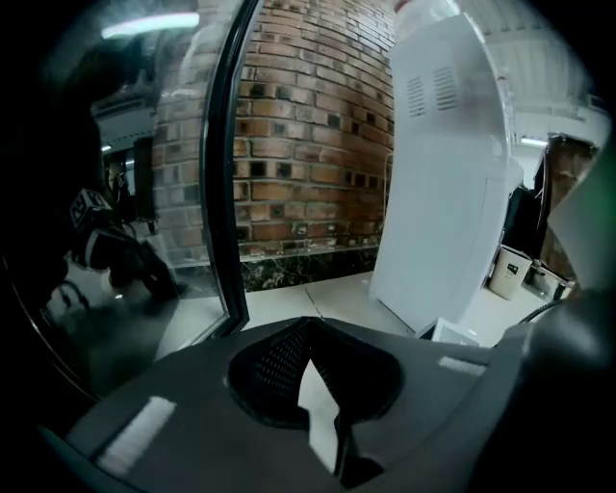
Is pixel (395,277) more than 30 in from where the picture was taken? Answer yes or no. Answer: No.
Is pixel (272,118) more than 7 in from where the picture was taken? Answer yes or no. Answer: Yes.
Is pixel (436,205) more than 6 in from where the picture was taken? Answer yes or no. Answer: Yes.
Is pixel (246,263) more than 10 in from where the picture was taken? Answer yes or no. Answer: Yes.
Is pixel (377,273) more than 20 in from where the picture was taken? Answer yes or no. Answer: No.
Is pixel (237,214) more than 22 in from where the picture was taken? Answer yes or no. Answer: No.
